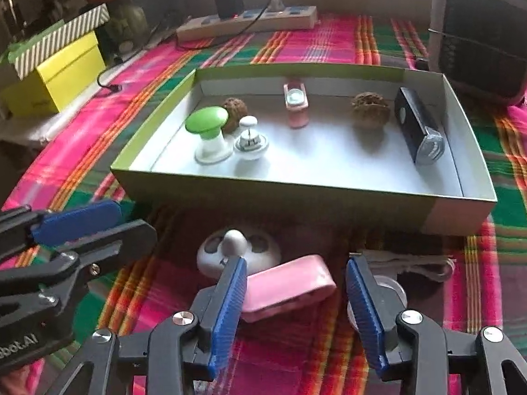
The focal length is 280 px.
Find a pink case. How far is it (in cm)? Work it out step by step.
Location: (289, 289)
Endpoints: (276, 266), (291, 311)
Apparent size = √((291 - 276)² + (311 - 266)²) = 47 px
Actual size ≈ 2.2 cm
Depth = focal length · actual size / apparent size = 280 · 2.2 / 47 = 13.1 cm
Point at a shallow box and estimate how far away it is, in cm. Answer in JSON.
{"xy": [310, 202], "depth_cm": 14.8}
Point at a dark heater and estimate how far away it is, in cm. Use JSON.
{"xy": [487, 36], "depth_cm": 19.0}
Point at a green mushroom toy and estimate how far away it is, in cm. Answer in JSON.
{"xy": [206, 126], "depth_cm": 18.9}
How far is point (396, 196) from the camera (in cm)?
13.3
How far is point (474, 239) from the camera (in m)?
0.148
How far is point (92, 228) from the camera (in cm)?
13.5
